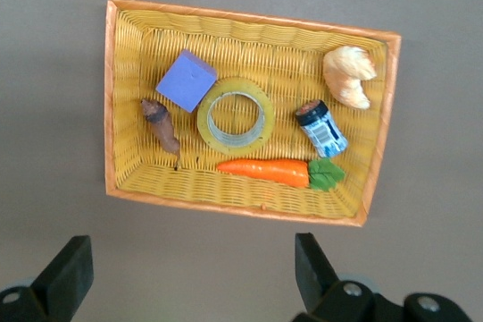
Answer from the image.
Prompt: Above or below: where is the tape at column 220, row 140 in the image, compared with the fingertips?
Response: The tape at column 220, row 140 appears above the fingertips in the image.

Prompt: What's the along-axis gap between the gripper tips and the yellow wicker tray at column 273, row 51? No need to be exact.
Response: 37 centimetres in the pointing direction.

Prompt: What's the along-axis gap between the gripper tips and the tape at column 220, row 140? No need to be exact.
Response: 35 centimetres in the pointing direction.

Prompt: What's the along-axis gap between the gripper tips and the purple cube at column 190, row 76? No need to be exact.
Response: 32 centimetres in the pointing direction.

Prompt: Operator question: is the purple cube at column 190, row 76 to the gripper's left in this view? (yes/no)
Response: yes

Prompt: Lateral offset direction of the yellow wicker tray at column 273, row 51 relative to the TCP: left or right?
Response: right

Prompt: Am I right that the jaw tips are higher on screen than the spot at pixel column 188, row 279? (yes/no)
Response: Yes.

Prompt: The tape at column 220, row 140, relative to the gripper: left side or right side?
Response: Right, I think.

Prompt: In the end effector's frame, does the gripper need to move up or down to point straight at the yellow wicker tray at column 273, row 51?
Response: You'd move up.

